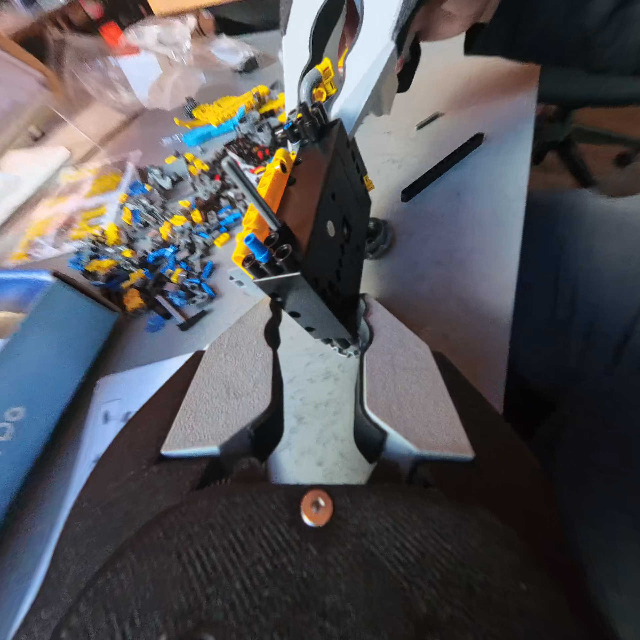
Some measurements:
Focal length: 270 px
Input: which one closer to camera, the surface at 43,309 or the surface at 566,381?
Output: the surface at 43,309
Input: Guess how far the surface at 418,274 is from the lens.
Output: ~201 mm
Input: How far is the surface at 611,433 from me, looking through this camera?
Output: ~208 mm
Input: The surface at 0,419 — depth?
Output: ~158 mm
